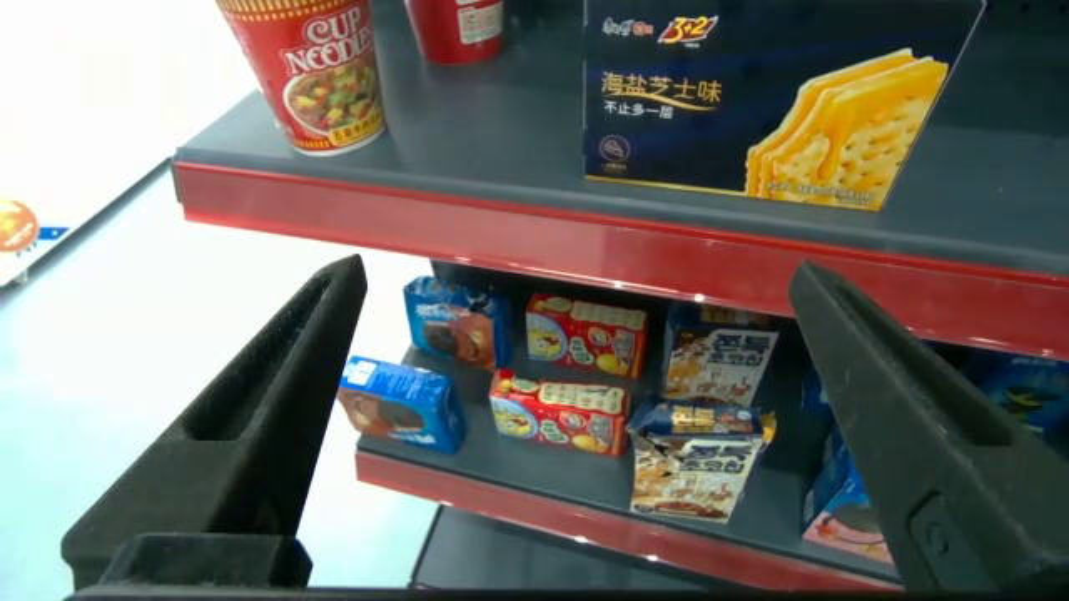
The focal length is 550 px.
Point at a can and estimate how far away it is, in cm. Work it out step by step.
Location: (306, 39)
Opposite edges: (258, 80), (375, 64)
Size in pixels = √((375 - 258)² + (80 - 64)²) = 118 px
True size ≈ 6.9 cm
Depth = focal length · true size / size in pixels = 550 · 6.9 / 118 = 32.2 cm
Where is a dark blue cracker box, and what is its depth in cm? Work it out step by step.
Location: (759, 99)
Opposite edges: (585, 105), (934, 105)
Size in pixels = 934 - 585 = 349 px
True size ≈ 16.1 cm
Depth = focal length · true size / size in pixels = 550 · 16.1 / 349 = 25.4 cm
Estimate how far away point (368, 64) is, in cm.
33.1
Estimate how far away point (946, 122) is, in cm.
33.6
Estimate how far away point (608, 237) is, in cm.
31.0
